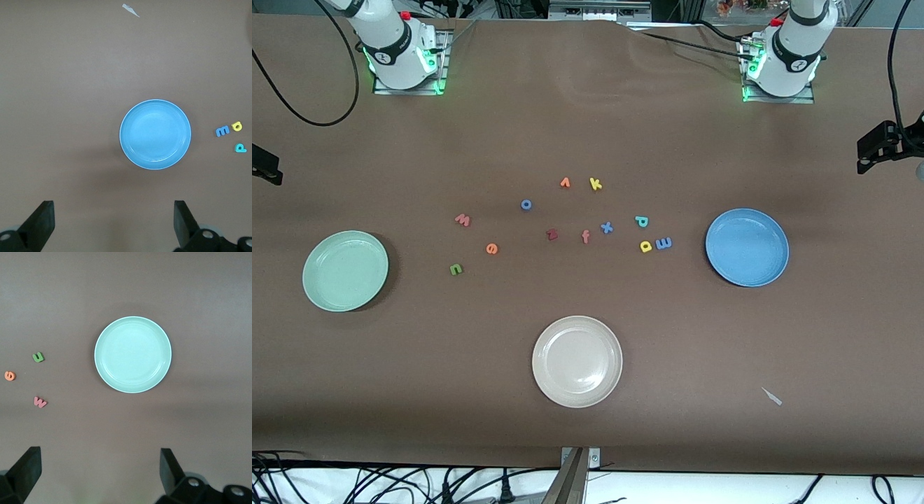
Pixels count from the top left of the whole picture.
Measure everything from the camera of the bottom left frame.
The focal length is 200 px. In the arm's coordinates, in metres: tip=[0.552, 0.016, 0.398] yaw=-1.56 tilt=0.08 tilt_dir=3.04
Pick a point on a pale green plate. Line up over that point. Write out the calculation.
Pale green plate: at (132, 355)
Where the gripper would land: (111, 372)
Gap right in the picture ≈ 0.057 m
Gap up in the picture ≈ 0.046 m
Picture right, in the arm's axes = (cos(yaw), sin(yaw)) = (cos(-1.56), sin(-1.56)) = (0.011, -1.000)
Picture up, in the arm's axes = (-sin(yaw), cos(yaw)) = (1.000, 0.011)
Move = gap right × picture right + gap up × picture up = 0.057 × (0.011, -1.000) + 0.046 × (1.000, 0.011) = (0.047, -0.056) m
Target = tip + move = (0.552, 0.016) + (0.047, -0.056) = (0.599, -0.040) m
Distance to move = √(0.047² + (-0.056)²) = 0.073 m
Already lined up (within 0.02 m)? 0.073 ≥ 0.02, so no
